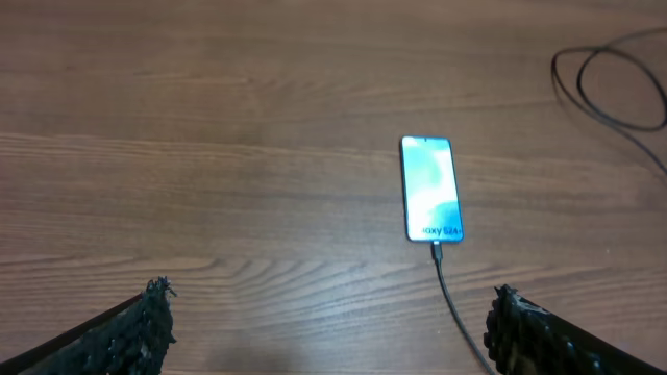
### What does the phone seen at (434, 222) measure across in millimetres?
Approximately 76 mm.

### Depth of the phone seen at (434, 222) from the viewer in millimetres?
Somewhere near 448 mm.

